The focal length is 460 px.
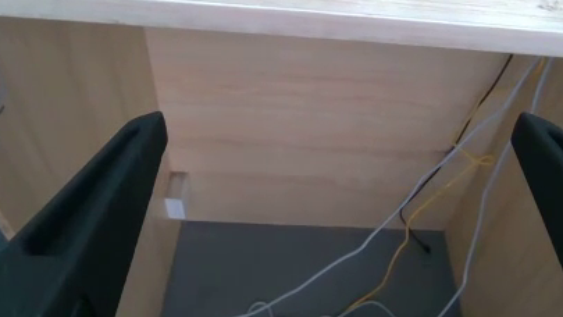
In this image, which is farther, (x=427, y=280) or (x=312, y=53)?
(x=427, y=280)

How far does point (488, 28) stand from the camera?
10.53 inches

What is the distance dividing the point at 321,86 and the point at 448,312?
647 mm

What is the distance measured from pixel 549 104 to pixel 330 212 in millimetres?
588

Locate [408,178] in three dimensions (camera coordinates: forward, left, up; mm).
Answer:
(1081, -299, -49)

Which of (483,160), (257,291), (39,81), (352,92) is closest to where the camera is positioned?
(39,81)

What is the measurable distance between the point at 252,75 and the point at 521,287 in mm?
658

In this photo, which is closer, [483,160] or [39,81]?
[39,81]

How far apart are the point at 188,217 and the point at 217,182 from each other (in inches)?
6.93

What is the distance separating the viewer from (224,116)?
0.95 metres

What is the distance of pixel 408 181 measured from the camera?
3.560 ft

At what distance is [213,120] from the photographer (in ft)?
3.14

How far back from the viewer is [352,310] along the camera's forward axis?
109.4cm

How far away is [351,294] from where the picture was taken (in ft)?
3.67

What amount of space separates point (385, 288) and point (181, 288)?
1.628 feet

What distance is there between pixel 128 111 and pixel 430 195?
734 mm

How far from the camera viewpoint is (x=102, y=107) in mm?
643

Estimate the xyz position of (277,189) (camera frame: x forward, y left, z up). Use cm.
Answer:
(113.1, 1.4, -7.7)

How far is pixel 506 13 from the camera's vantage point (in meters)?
0.28

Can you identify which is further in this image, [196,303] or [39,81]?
[196,303]

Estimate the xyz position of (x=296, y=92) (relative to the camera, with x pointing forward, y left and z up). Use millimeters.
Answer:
(895, -27, 130)

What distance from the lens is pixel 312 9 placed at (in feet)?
0.87

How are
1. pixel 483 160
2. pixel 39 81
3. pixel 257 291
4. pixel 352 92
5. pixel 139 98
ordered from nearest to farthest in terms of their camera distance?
pixel 39 81 → pixel 139 98 → pixel 352 92 → pixel 483 160 → pixel 257 291
